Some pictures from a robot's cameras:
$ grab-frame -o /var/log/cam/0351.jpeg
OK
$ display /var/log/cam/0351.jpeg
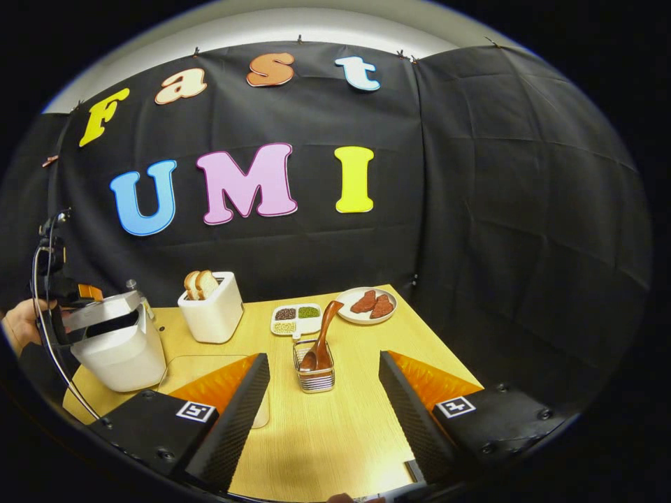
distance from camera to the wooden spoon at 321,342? 42.3 cm.
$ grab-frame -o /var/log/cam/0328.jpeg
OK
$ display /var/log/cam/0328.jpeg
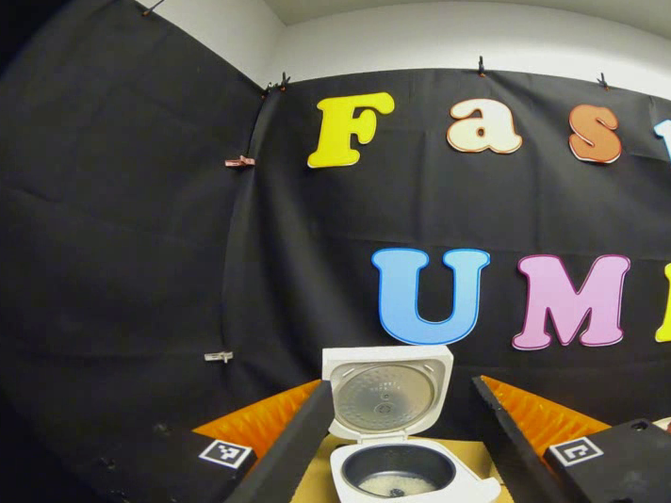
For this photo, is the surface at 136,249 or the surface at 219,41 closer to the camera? The surface at 136,249.
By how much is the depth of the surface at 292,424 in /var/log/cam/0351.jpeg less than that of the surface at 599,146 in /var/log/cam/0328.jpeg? 32.3 cm.
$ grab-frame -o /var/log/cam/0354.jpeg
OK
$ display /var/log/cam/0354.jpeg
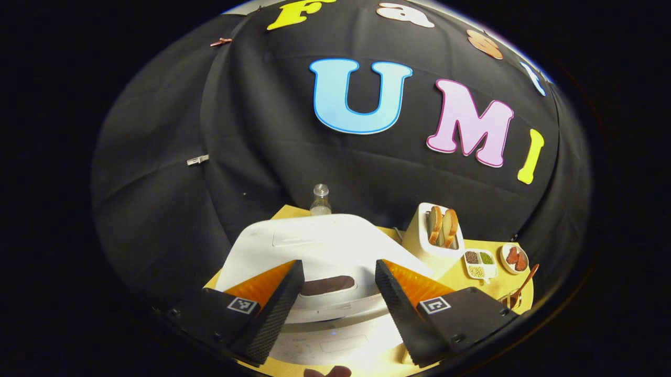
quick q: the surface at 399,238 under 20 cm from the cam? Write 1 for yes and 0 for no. 0
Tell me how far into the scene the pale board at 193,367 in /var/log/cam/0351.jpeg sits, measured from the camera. 42.6 cm.
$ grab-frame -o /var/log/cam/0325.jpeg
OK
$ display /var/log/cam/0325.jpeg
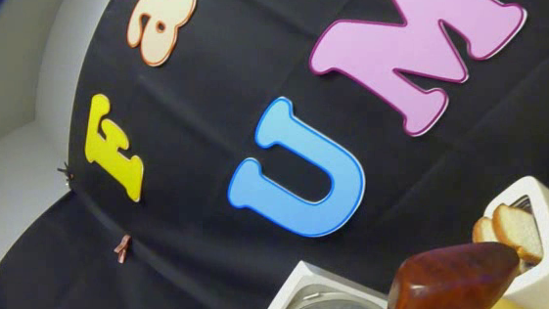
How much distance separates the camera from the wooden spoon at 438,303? 6.3 cm.
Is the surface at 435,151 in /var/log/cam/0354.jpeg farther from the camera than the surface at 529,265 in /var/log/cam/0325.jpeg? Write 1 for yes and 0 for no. 1
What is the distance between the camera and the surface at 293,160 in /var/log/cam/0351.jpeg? 76.5 cm.
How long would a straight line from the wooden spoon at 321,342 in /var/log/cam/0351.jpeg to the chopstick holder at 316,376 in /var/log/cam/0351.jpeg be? 8.2 cm.
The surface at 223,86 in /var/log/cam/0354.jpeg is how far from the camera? 44.8 cm.
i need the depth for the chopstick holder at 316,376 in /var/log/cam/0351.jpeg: 36.8 cm.
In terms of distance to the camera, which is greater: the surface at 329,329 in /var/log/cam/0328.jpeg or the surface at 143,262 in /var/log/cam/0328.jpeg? The surface at 329,329 in /var/log/cam/0328.jpeg.
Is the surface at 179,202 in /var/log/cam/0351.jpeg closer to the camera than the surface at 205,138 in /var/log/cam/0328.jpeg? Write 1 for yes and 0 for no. 1
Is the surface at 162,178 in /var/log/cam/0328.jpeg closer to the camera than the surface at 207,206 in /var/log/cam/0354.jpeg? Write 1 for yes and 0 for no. 0
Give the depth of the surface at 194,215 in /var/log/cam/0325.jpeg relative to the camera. 89.6 cm.
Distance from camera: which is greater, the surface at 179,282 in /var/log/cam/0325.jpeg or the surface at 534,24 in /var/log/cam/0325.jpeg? The surface at 179,282 in /var/log/cam/0325.jpeg.
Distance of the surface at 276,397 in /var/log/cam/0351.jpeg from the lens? 36.2 cm.
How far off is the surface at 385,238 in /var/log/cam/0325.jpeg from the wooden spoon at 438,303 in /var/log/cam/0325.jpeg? 70.9 cm.
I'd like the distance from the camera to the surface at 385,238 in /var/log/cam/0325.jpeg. 71.0 cm.
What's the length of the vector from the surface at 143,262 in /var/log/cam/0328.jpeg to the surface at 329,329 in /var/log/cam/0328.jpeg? 57.9 cm.
